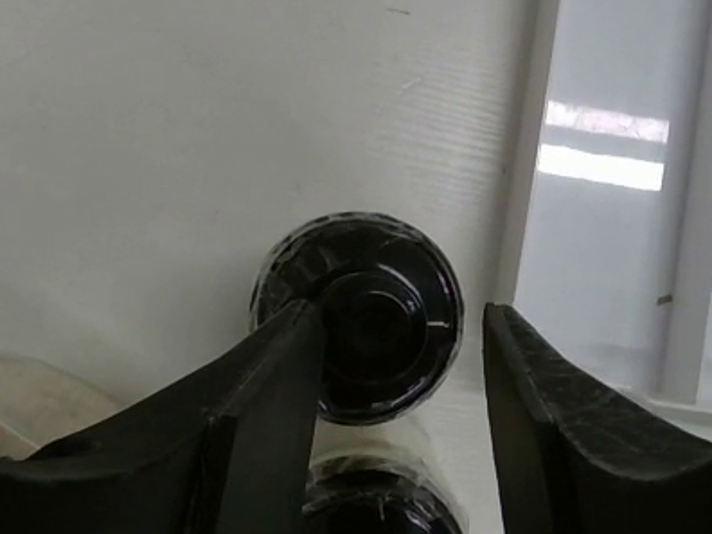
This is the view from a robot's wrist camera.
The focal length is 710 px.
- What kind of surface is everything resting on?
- Everything rests on a pale, whitish surface with a faint grain-like texture.
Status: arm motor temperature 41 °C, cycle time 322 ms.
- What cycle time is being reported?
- 322 ms
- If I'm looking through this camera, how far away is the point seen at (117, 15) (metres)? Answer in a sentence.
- It's 0.294 meters away.
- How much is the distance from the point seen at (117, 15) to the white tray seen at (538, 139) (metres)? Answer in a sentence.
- That's roughly 0.179 meters.
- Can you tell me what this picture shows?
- Two black gripper fingers reach down around round, dark objects with clear rims, with a shiny white rimmed thing off to the right.
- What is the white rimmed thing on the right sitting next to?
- It is next to a round, dark object with a clear rim.
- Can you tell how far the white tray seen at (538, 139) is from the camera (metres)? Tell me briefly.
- Approximately 0.273 meters.
